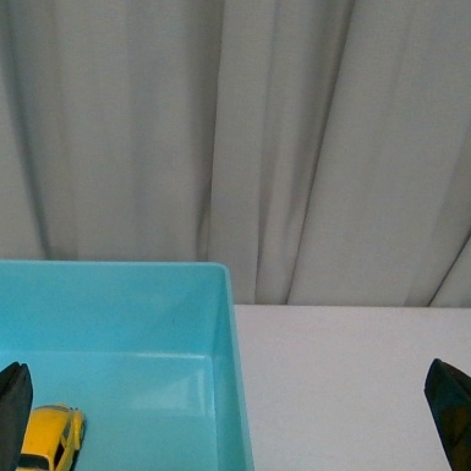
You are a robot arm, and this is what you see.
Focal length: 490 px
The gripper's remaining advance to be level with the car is 164 mm.
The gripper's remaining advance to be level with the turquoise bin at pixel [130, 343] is 287 mm.
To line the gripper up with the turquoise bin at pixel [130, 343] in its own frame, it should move 53 mm left and 228 mm down.
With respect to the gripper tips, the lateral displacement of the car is 94 mm left.
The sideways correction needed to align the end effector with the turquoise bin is 53 mm left.
